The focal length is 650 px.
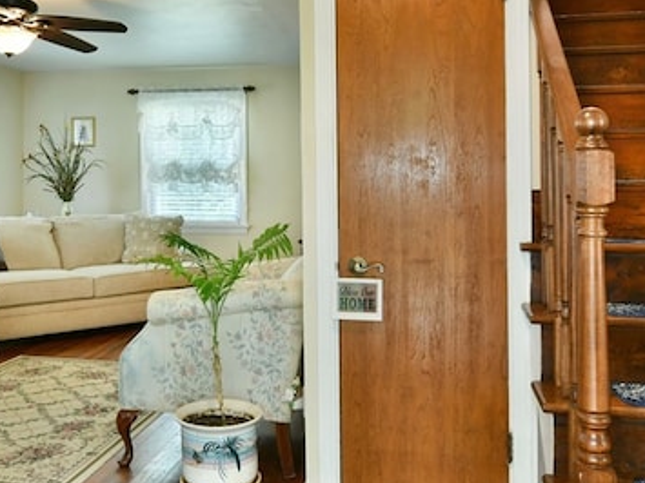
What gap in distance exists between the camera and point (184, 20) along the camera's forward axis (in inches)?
190

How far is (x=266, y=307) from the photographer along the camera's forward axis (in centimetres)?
275

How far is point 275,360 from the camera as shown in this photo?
2775mm

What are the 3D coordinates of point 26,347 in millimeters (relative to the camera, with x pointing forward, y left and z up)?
(4963, 2319, -831)

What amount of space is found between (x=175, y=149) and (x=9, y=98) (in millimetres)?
1850

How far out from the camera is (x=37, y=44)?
5.49 metres

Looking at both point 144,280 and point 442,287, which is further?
point 144,280

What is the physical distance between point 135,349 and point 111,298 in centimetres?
279

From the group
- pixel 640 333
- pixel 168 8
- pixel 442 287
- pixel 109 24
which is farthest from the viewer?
pixel 168 8

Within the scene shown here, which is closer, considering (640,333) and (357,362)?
(640,333)

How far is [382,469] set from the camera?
252cm

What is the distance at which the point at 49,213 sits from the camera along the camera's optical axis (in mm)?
6886

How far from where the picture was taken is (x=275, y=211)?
6674 millimetres

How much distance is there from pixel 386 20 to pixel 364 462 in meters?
1.66

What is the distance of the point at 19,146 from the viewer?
6.76m

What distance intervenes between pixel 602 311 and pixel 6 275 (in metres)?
4.72

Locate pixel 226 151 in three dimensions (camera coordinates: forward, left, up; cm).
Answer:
(665, 100, 93)

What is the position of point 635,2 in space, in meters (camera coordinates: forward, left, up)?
(3.29, -1.52, 1.18)

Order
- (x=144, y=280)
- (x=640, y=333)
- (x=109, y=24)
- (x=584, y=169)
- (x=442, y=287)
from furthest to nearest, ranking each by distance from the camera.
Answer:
(x=144, y=280) > (x=109, y=24) > (x=442, y=287) > (x=640, y=333) > (x=584, y=169)

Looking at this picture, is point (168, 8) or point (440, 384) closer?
point (440, 384)

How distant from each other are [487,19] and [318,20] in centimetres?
62

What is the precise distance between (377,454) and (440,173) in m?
1.08

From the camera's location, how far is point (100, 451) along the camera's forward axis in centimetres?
306
